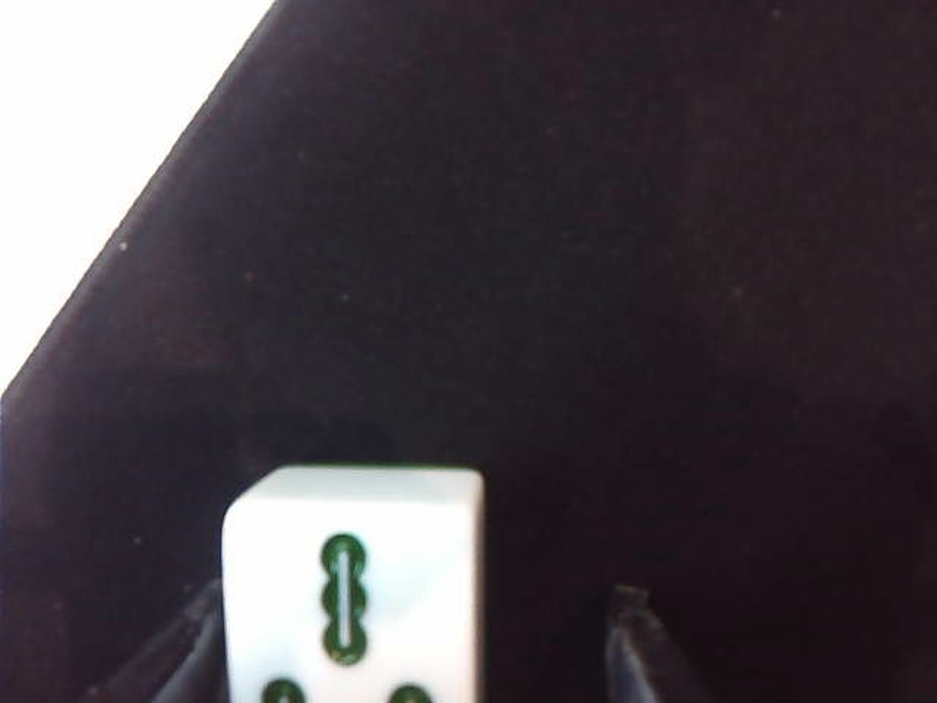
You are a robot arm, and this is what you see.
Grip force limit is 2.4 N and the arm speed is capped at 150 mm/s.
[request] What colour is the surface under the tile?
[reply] The surface is a very dark, nearly black colour.
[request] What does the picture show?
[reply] A white tile with green bamboo-like markings sits on a dark surface, partly cut off by the bottom edge, near what look like gripper fingers.
[request] Report the horizontal and vertical correction that brings the gripper in line with the point at 353,588. (in inches)
[reply] Left 0.3 inches, up 0.4 inches.
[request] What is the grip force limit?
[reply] 2.4 N
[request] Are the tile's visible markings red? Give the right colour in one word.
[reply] Green
